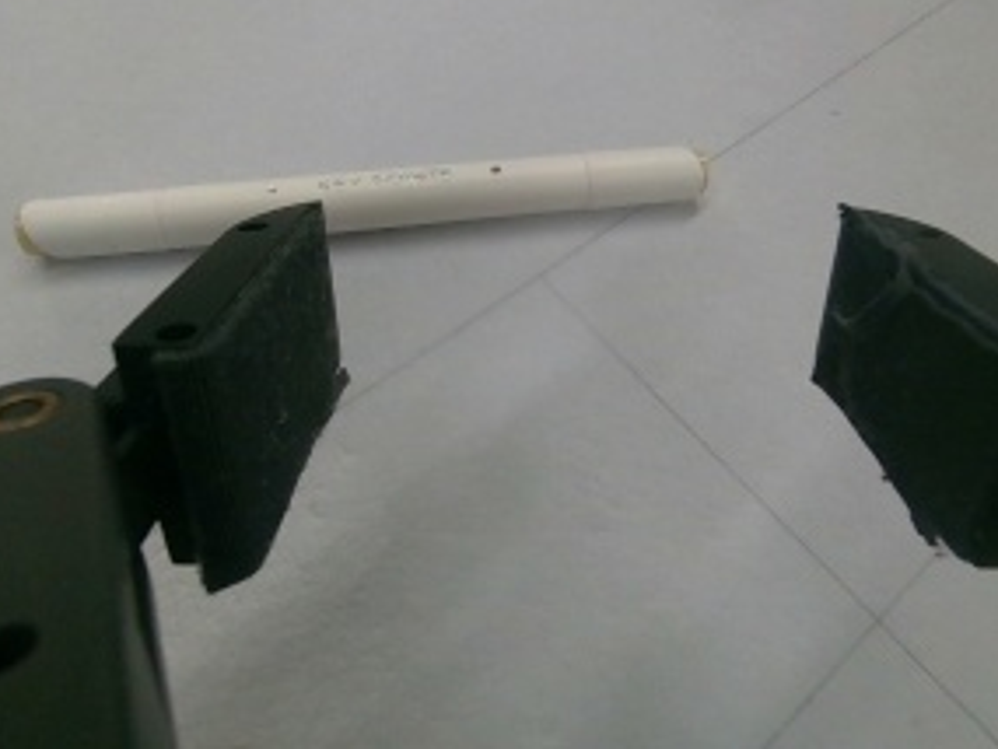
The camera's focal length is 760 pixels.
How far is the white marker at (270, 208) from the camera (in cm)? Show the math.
Real span ≈ 14.5 cm
Opposite edges: (19, 232), (706, 169)
Span in the image = √((706 - 19)² + (232 - 169)²) = 690 px
Depth = focal length · real span / span in the image = 760 · 14.5 / 690 = 16.0 cm
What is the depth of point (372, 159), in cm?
17.9
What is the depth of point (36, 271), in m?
0.158
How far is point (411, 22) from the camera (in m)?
0.204
